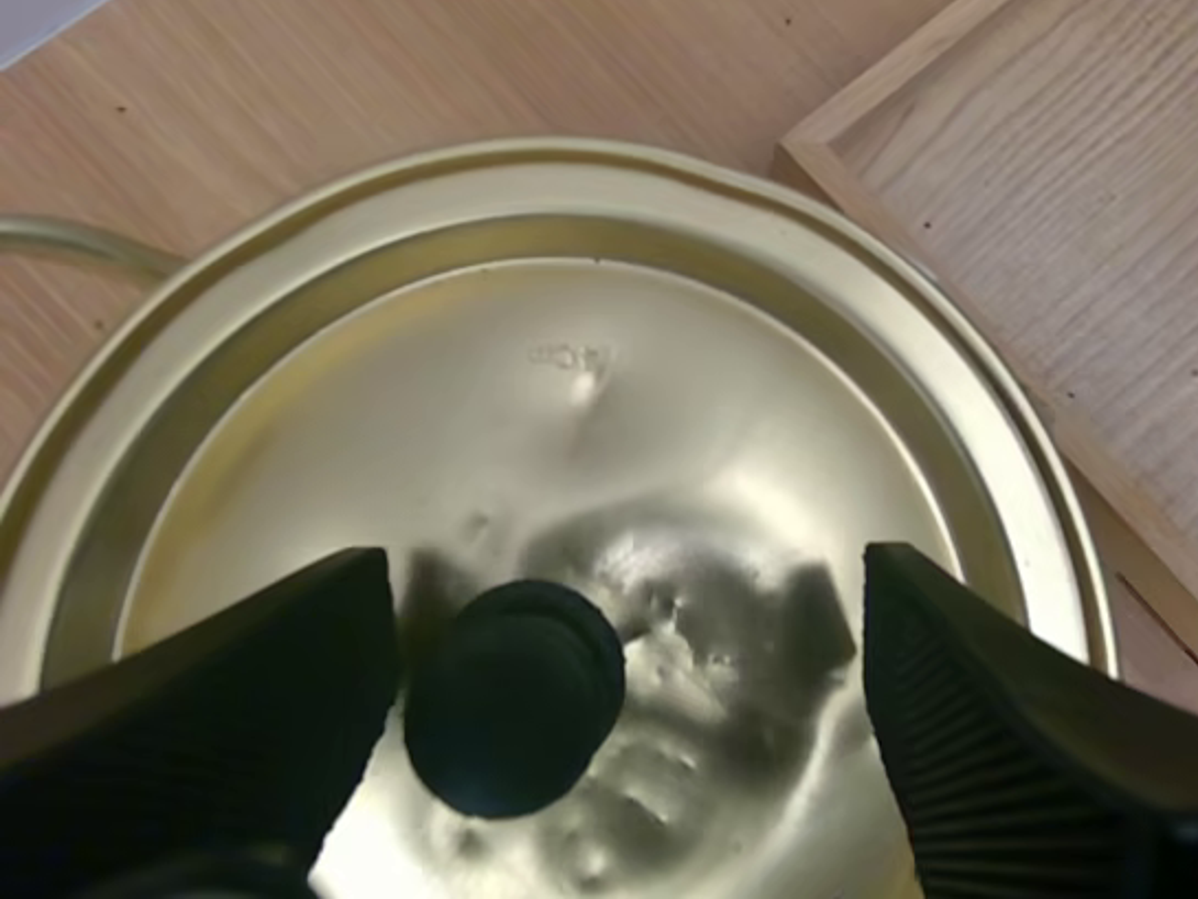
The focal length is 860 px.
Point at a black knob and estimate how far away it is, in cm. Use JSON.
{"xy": [515, 700], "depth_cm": 9.5}
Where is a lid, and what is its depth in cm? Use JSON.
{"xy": [631, 376], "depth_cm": 13.9}
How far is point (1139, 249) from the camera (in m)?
0.214
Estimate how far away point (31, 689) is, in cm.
12.4
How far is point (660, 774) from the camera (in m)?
0.126
